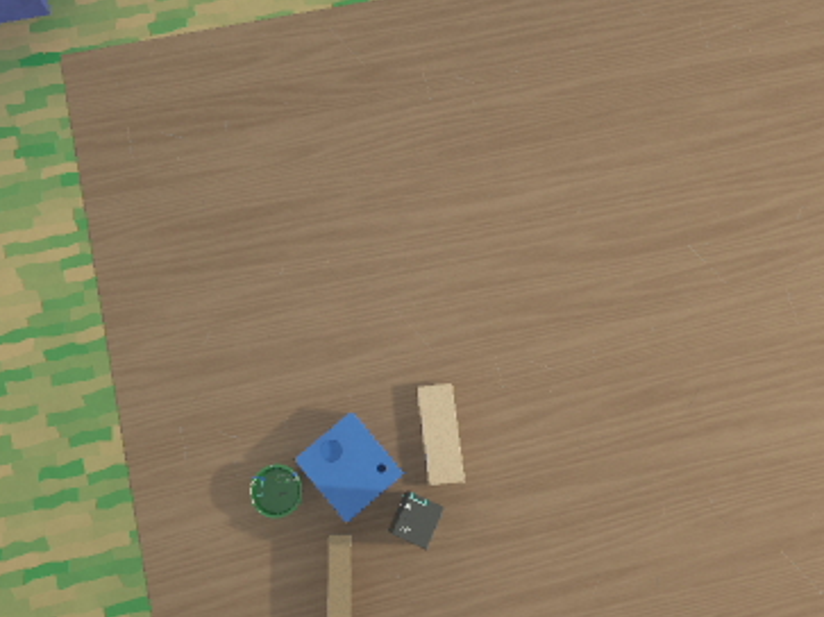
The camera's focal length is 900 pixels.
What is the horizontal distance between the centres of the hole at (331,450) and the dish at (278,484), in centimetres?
6.6
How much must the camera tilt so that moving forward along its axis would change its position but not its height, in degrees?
78
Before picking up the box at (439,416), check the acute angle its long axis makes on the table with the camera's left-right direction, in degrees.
83
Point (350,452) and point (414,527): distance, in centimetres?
10.6
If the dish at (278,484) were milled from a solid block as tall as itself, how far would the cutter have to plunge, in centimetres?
1.9
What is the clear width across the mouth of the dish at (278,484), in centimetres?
4.6
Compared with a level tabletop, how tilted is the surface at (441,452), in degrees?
0
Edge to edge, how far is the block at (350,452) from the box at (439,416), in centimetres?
2.5
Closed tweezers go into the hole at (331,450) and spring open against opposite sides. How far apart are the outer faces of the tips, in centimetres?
2.2
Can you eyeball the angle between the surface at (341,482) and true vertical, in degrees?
90
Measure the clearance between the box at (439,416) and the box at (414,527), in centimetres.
1.5
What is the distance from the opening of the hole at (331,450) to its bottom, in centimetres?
0.6
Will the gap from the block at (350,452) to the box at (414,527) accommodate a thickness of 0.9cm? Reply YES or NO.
YES.
